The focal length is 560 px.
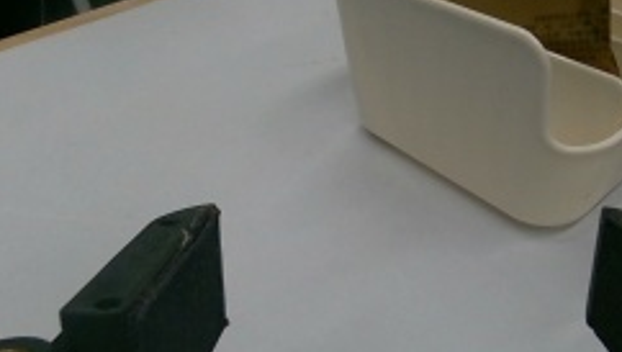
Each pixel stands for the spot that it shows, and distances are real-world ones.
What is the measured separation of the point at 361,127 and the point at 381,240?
85mm

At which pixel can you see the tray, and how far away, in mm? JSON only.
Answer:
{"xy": [453, 68], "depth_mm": 211}

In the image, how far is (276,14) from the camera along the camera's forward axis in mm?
430

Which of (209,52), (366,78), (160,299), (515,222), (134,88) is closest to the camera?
(160,299)

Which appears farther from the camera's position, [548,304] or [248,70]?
[248,70]

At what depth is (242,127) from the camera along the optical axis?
31.9 cm

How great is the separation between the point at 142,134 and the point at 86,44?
5.44 inches

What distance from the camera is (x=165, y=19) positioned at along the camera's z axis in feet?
1.451

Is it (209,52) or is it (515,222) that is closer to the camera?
(515,222)

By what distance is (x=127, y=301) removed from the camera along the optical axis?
0.227 ft

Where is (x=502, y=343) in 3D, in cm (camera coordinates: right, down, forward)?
(6.9, 6.0, 19.3)

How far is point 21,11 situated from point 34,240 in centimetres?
157.8

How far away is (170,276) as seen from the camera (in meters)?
0.078

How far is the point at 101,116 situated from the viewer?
13.50 inches

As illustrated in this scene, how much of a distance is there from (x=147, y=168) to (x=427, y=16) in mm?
167

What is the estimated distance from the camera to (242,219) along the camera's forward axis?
26.0 cm

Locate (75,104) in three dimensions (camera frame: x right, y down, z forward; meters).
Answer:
(-0.144, -0.044, 0.358)

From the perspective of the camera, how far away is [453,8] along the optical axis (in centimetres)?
19.3
